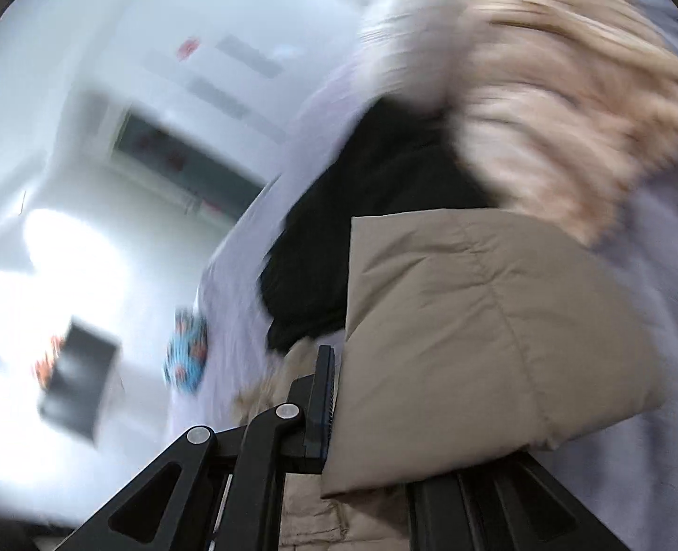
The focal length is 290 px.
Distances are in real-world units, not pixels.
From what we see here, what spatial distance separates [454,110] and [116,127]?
98.88 inches

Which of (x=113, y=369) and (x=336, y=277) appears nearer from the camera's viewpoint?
(x=336, y=277)

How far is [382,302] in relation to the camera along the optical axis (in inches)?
4.39

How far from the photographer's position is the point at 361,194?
16.70 inches

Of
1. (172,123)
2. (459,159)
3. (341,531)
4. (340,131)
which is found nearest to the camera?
(341,531)

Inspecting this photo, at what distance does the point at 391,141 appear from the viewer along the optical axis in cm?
37.6

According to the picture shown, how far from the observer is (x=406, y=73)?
1.138 ft

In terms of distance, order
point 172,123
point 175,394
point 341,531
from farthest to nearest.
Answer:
point 172,123
point 175,394
point 341,531

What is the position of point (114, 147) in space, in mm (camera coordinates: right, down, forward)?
(-1860, -1081, 1735)

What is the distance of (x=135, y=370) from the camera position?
1.55m

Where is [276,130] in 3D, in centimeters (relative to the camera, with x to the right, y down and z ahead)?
(-43.8, -100.8, 185.1)

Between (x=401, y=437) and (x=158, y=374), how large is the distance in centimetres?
214.0

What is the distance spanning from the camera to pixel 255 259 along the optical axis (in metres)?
0.91

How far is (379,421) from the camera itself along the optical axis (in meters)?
0.07

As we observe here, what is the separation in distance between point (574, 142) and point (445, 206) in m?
0.17

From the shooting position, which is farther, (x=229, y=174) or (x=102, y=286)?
(x=229, y=174)

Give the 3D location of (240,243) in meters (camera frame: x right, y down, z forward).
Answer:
(-0.361, -0.120, 1.046)

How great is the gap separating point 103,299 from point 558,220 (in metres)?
2.30

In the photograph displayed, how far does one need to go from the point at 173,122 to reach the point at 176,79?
1.150 feet

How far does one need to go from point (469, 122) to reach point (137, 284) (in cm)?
228.3

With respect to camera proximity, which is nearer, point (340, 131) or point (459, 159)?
point (459, 159)

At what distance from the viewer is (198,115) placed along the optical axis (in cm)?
171.2

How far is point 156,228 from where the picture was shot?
2154 millimetres
